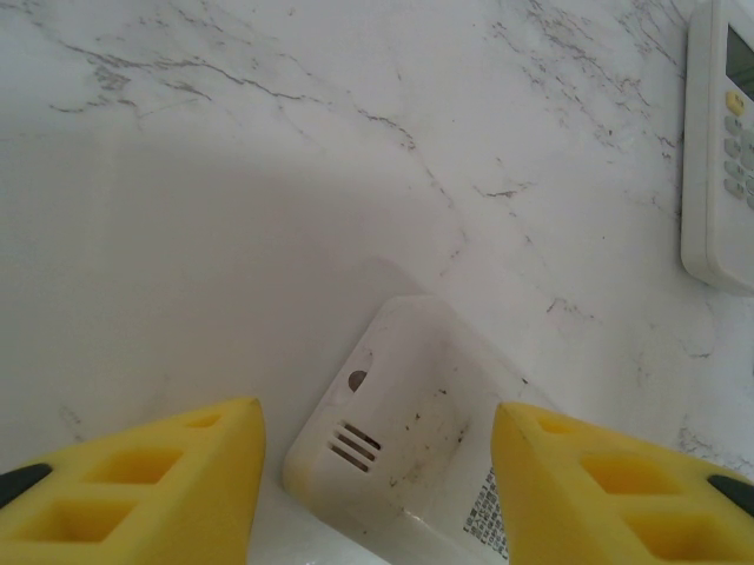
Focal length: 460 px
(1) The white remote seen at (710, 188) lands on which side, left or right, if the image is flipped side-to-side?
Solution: left
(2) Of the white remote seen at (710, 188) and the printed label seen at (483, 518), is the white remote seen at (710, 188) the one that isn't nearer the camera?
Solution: yes
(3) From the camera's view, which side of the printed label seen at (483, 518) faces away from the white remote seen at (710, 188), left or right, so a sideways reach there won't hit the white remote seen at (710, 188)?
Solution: left
